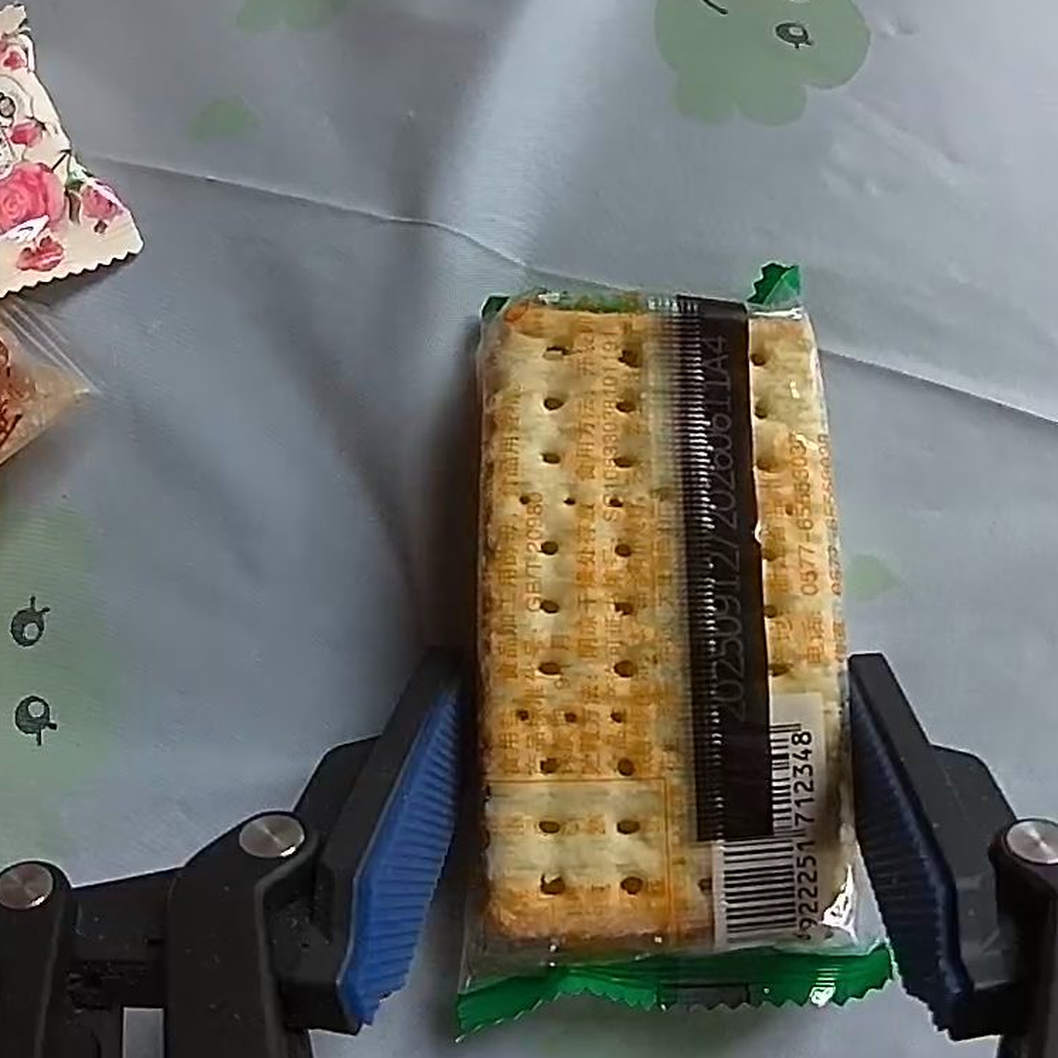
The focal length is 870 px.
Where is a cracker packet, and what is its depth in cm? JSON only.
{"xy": [649, 609], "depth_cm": 10.8}
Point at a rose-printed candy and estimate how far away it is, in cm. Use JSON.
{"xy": [16, 156], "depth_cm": 12.3}
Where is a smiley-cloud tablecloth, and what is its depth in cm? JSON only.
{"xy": [956, 299], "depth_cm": 15.0}
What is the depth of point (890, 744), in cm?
9.4
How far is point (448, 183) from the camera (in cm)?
14.5
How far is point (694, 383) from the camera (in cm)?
11.9
